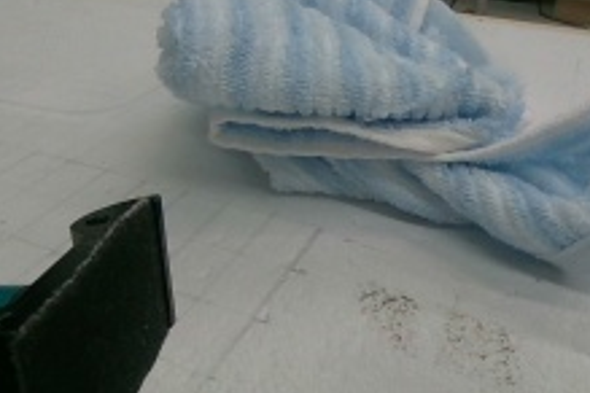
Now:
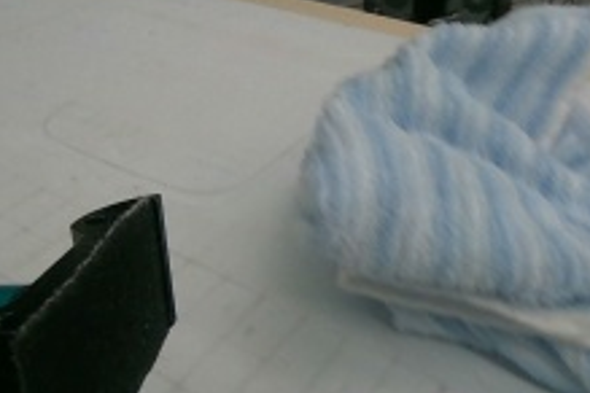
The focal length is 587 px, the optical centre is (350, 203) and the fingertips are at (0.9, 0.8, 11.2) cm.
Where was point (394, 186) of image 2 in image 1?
[248, 20]
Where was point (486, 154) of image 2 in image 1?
[344, 20]
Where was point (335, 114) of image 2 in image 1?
out of view
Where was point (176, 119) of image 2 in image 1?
[60, 62]
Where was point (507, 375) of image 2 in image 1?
[381, 217]
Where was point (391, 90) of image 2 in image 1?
out of view
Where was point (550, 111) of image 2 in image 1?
[411, 4]
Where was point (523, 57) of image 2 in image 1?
out of view
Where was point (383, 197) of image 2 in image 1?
[238, 28]
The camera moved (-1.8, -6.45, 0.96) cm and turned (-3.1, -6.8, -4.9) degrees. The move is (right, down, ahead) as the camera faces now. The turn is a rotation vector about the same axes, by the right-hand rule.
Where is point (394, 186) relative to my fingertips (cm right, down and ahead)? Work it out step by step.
Match in image 1: (248, 20)
Lens distortion: small
Corrected for the turn = (248, 20) rotated by (3.1, 6.8, 4.9) degrees = (335, -18)
Disparity in y = -18 − 186 = -204 px
Pixels from centre = -18 − 203 = -221 px
Depth = (focal length × move down − pixels from centre × move ahead) ÷ disparity = (587 × (-6.45) − (-221) × 0.96) ÷ (-204) = (-3786.15 − (-212.16)) ÷ (-204) = -3573.99 ÷ (-204) = 17.5 cm
Right of the camera = (x − centre x) × depth ÷ focal length = (394 − 350) × 17.5 ÷ 587 = 1.3 cm
Down from the camera = (y − centre y) × depth ÷ focal length = (186 − 203) × 17.5 ÷ 587 = -0.5 cm
Offset = (right, down, depth) − fingertips = (1.3, -0.5, 17.5) − (0.9, 0.8, 11.2) = (0.4, -1.3, 6.3) cm
If I closed now, would that point be between the fingertips? no
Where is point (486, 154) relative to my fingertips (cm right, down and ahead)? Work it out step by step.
Match in image 1: (344, 20)
Lens distortion: small
Corrected for the turn = (344, 20) rotated by (3.1, 6.8, 4.9) degrees = (432, -14)
Disparity in y = -14 − 154 = -168 px
Pixels from centre = -14 − 203 = -217 px
Depth = (focal length × move down − pixels from centre × move ahead) ÷ disparity = (587 × (-6.45) − (-217) × 0.96) ÷ (-168) = (-3786.15 − (-208.32)) ÷ (-168) = -3577.83 ÷ (-168) = 21.3 cm
Right of the camera = (x − centre x) × depth ÷ focal length = (486 − 350) × 21.3 ÷ 587 = 4.9 cm
Down from the camera = (y − centre y) × depth ÷ focal length = (154 − 203) × 21.3 ÷ 587 = -1.8 cm
Offset = (right, down, depth) − fingertips = (4.9, -1.8, 21.3) − (0.9, 0.8, 11.2) = (4.0, -2.6, 10.1) cm
If I closed now, would that point be between the fingertips? no
